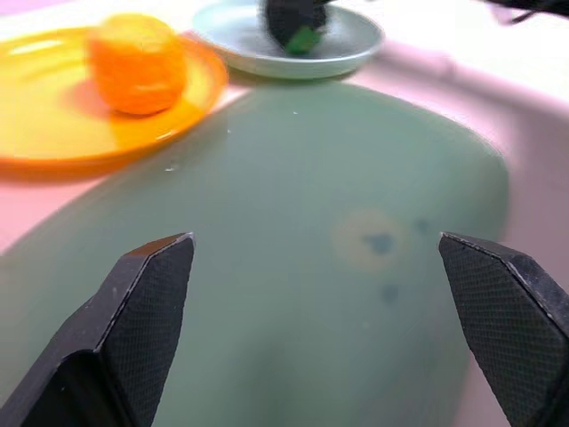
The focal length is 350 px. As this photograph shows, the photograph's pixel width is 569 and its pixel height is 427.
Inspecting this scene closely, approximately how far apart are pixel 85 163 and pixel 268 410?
17.4 centimetres

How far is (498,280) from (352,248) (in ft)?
0.379

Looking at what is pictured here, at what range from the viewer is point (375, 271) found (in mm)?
181

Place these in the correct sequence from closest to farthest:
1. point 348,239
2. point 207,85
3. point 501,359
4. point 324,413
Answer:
point 501,359 → point 324,413 → point 348,239 → point 207,85

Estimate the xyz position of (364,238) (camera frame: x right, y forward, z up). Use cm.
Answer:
(4.5, 19.5, -1.3)

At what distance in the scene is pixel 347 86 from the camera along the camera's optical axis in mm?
316

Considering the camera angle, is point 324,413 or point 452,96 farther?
point 452,96

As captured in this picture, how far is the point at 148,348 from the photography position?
0.230 ft

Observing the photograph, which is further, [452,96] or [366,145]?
[452,96]

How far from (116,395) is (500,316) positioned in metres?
0.077

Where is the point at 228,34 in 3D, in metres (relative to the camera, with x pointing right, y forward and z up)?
(-0.058, 0.354, 0.184)

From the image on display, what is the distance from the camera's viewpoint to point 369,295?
0.560ft

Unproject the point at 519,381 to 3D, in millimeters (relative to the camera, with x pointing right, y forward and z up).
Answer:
(46, 68, -33)

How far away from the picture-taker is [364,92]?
31.1 cm

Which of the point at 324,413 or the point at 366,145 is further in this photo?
the point at 366,145

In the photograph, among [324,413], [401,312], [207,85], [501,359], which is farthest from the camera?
[207,85]

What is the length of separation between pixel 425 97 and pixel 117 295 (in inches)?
12.60

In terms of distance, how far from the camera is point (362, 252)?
0.189 meters

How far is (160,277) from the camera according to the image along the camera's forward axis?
0.078 metres

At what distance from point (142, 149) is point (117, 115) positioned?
0.192 ft

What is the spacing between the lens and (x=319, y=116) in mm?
278

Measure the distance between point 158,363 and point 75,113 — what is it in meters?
0.246

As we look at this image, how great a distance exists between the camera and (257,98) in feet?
0.950
